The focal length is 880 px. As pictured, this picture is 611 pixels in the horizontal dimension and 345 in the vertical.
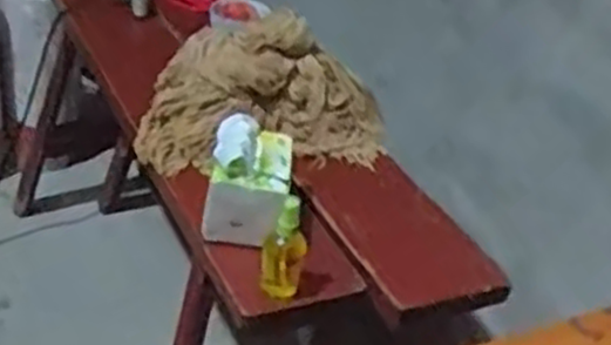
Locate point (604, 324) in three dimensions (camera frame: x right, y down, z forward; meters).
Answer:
(0.229, 0.117, 0.690)

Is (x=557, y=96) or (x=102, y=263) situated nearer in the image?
(x=557, y=96)

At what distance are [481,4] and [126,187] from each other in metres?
0.887

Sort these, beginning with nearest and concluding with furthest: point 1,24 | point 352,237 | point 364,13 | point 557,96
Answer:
point 557,96, point 352,237, point 364,13, point 1,24

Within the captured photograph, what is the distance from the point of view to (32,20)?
1699 mm

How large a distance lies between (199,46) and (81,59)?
2.072ft

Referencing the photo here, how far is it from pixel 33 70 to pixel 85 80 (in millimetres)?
119

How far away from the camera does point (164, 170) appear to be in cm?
118.7

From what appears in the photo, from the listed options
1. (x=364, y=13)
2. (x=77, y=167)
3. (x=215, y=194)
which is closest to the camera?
(x=215, y=194)

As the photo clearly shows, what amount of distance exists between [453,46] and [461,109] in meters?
0.097

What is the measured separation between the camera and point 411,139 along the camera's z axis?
4.719 ft

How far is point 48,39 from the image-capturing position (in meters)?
1.630

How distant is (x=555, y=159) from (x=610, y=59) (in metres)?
0.145

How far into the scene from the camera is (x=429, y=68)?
1.362 m

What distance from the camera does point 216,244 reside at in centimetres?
103.3

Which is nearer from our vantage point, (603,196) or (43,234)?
(603,196)

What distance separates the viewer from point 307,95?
48.72 inches

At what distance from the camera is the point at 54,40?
1640mm

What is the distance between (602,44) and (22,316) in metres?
1.073

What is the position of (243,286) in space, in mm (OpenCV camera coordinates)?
(-74, 136, 1044)

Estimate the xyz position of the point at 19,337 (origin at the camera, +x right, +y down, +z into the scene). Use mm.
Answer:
(-518, 299, 1562)

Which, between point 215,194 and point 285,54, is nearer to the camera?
point 215,194

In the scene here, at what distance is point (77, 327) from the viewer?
1584mm
